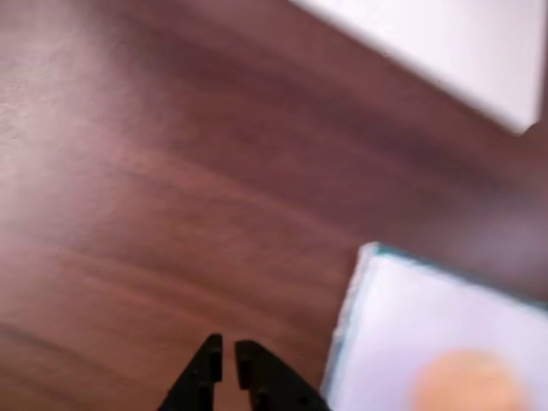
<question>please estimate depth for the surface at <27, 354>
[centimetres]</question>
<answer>Somewhere near 18.8 centimetres.</answer>
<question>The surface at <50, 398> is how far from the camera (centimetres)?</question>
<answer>Approximately 19.1 centimetres.</answer>
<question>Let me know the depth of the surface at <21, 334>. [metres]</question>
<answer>The depth is 0.188 metres.</answer>
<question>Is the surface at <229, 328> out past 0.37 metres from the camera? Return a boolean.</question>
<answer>false</answer>
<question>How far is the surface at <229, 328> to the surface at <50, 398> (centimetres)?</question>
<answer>~12.3 centimetres</answer>
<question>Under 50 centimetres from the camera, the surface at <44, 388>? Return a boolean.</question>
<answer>true</answer>
